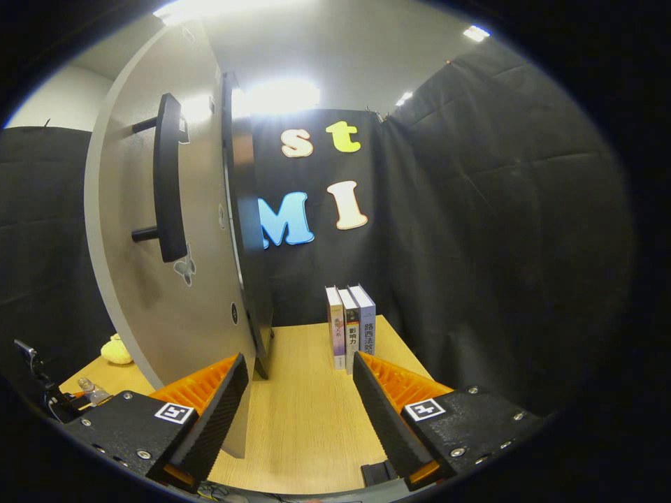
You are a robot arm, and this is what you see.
**Question:** Not the pixel distance, the real one: how far is the spot at pixel (148, 132) from the spot at pixel (221, 110)?
A) 1.094m
B) 0.179m
C) 0.598m
D) 0.327m
**Answer:** D)

**Question:** Please report the distance between the lens and the spot at pixel (221, 110).
A) 0.106m
B) 0.187m
C) 0.331m
**Answer:** C)

**Question:** farther from camera: the spot at pixel (409, 295) than the spot at pixel (225, 223)?
A) Yes
B) No
**Answer:** A)

**Question:** I'd like the distance from the camera to the spot at pixel (381, 410).
A) 0.147m
B) 0.080m
**Answer:** B)

**Question:** which is deeper the spot at pixel (148, 132) or the spot at pixel (354, 127)
A) the spot at pixel (148, 132)
B) the spot at pixel (354, 127)
**Answer:** B)

